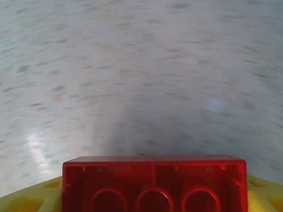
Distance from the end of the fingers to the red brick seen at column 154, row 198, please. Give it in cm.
1.6 cm
